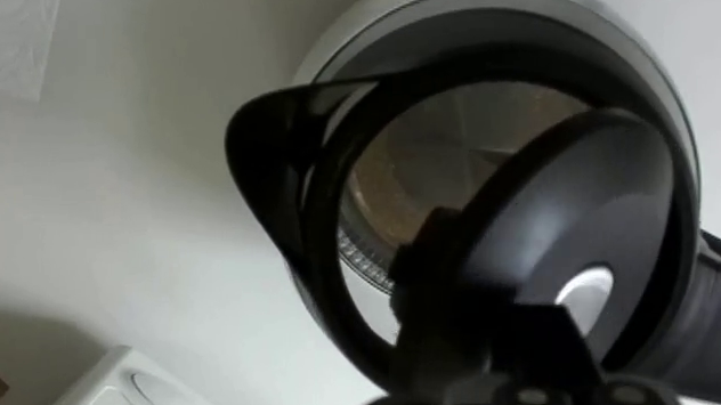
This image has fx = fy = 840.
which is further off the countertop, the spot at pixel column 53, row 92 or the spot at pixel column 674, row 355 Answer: spot at pixel column 674, row 355
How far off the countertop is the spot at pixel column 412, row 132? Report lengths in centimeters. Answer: 20.7
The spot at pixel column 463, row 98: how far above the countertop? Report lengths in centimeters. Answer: 20.8
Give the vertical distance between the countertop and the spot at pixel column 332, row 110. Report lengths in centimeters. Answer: 20.9
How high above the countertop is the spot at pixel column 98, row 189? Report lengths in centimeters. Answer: 0.0
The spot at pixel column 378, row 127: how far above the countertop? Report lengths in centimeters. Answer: 21.4
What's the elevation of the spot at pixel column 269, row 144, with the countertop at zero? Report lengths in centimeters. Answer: 20.7
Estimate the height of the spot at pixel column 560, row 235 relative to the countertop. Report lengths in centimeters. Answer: 25.6
